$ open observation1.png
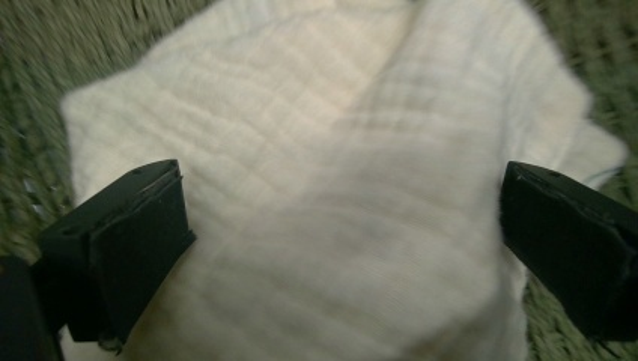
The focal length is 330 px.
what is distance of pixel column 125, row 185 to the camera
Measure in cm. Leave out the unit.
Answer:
7.8
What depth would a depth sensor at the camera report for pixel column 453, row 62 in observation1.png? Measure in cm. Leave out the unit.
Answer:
12.6
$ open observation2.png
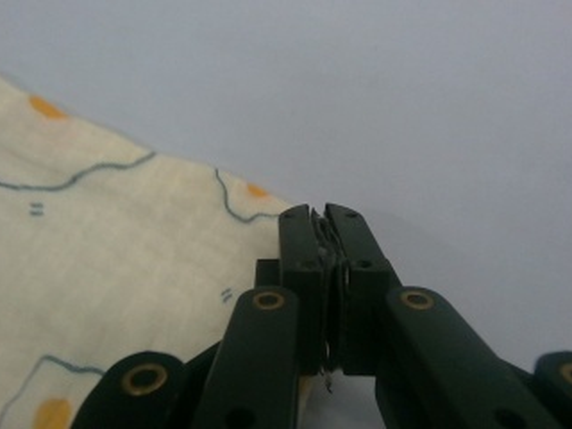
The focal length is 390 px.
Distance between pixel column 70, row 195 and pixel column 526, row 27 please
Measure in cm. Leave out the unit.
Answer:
18.8
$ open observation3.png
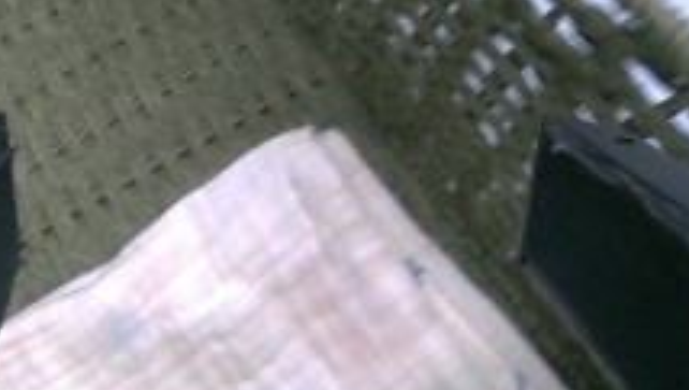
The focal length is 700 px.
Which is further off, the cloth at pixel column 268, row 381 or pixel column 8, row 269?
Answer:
cloth at pixel column 268, row 381
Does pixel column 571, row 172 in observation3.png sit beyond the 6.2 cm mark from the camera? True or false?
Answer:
true
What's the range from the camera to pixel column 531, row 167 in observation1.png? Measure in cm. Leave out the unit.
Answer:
8.9
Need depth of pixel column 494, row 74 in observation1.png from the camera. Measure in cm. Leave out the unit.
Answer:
12.7
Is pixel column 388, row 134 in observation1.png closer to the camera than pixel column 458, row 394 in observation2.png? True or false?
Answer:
false
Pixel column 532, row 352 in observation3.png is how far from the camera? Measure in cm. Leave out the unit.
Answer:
20.6
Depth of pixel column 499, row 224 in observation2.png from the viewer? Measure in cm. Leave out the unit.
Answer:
12.3
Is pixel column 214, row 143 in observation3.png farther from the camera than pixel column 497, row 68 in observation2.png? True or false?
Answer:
true
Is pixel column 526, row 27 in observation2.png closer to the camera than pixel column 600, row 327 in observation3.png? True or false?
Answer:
false
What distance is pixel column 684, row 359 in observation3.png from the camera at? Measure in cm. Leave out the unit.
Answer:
8.0
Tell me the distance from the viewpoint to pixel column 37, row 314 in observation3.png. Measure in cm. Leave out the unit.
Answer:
18.3
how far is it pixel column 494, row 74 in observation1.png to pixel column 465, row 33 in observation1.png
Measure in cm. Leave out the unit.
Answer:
1.9
